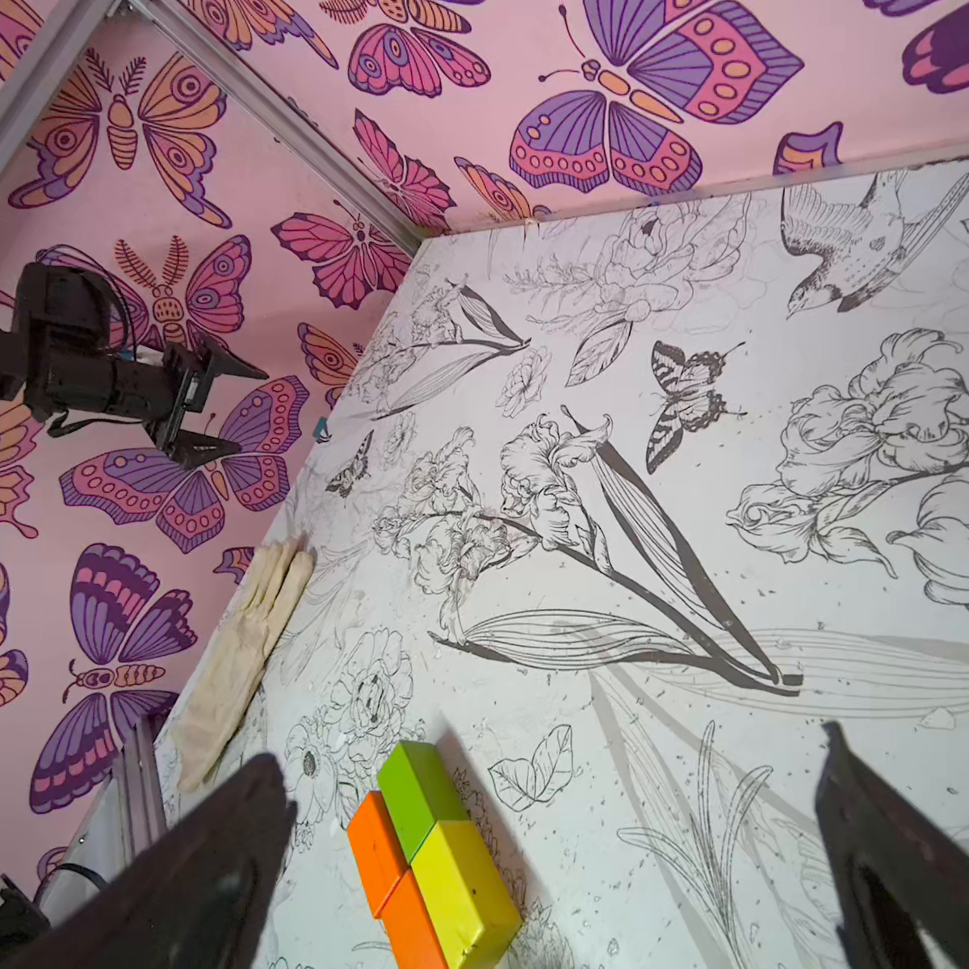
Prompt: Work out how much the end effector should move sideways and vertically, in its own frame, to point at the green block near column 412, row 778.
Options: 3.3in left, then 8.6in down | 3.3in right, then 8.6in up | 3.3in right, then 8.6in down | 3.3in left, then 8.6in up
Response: 3.3in left, then 8.6in down

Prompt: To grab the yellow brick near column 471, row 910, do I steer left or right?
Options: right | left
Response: left

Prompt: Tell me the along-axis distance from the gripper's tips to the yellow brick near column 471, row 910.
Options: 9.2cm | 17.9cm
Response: 9.2cm

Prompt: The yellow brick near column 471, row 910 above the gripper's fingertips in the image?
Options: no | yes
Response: no

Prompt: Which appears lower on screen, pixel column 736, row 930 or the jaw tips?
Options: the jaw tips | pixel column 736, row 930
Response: pixel column 736, row 930

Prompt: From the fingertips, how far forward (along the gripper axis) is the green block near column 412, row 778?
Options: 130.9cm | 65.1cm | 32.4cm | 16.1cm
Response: 16.1cm

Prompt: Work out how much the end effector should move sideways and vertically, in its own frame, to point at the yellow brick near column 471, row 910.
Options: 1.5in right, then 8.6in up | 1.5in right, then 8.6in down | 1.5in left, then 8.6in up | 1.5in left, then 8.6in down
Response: 1.5in left, then 8.6in down

